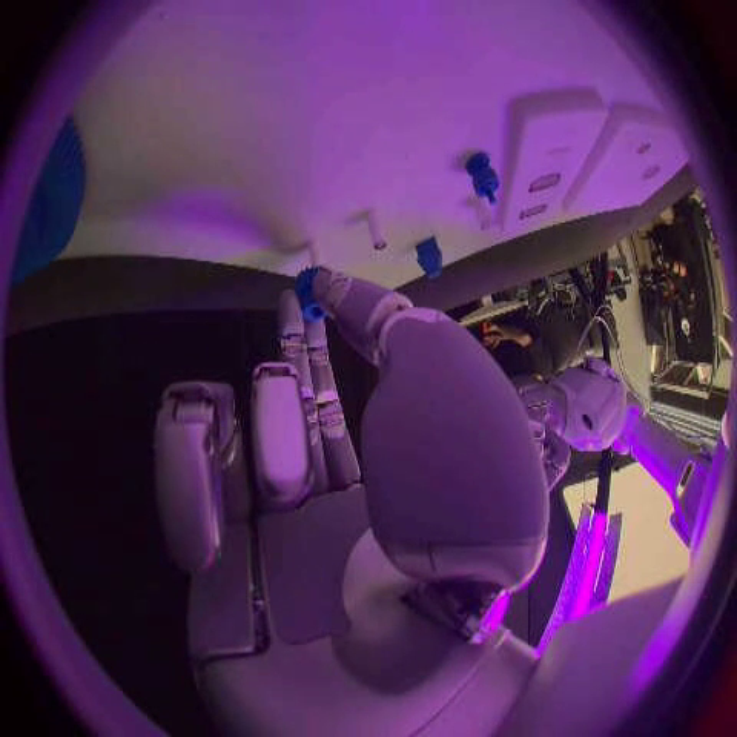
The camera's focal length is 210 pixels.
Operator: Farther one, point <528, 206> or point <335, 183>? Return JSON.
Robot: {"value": "point <528, 206>"}
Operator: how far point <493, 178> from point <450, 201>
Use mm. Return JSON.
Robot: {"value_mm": 38}
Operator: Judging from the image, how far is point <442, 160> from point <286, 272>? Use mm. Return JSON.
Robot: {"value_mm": 122}
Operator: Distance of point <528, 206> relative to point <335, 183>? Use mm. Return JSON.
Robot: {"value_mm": 140}
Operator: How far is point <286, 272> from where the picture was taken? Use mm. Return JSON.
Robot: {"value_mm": 147}
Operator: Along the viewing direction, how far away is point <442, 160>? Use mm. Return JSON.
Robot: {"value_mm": 78}
